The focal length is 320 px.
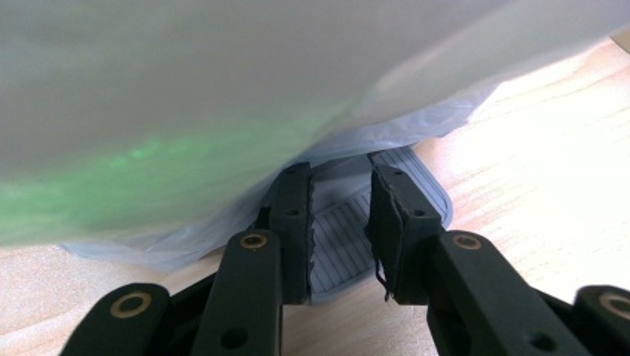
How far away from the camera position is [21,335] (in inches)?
4.05

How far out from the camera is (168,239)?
0.097 meters

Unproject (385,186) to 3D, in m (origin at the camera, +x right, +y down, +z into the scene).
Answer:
(0.019, 0.002, 0.089)

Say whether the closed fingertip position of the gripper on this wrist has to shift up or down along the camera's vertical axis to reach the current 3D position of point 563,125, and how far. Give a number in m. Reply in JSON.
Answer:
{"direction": "up", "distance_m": 0.035}

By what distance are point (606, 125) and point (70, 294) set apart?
253 mm

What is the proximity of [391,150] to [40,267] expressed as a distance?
13.6 centimetres

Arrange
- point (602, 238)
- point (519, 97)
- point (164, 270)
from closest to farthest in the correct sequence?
point (164, 270) < point (602, 238) < point (519, 97)

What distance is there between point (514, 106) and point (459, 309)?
0.154m

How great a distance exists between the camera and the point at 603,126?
6.56 inches

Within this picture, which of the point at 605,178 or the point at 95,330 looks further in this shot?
the point at 605,178

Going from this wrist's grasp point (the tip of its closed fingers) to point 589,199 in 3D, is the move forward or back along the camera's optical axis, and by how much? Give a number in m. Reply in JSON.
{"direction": "forward", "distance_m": 0.028}

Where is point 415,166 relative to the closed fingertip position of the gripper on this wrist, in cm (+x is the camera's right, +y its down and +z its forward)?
(2.9, -1.2, 0.9)

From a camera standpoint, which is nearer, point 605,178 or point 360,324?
point 360,324

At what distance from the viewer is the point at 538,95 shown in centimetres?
17.6

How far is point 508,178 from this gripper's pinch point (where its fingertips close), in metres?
0.084

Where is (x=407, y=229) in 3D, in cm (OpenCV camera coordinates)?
(2.0, 1.1, 7.1)

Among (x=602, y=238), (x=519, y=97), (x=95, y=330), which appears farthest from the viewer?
(x=519, y=97)

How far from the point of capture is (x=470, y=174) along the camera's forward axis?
0.145 metres

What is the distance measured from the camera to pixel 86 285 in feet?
0.334

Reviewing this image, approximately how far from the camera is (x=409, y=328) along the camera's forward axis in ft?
0.357

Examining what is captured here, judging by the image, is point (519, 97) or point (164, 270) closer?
point (164, 270)

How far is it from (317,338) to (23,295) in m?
0.101

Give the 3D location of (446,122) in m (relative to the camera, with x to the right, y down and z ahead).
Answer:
(0.048, -0.021, 0.118)

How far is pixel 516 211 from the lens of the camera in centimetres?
13.6

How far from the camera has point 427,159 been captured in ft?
0.480

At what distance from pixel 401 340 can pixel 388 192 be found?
5.6cm

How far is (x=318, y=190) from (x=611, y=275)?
117mm
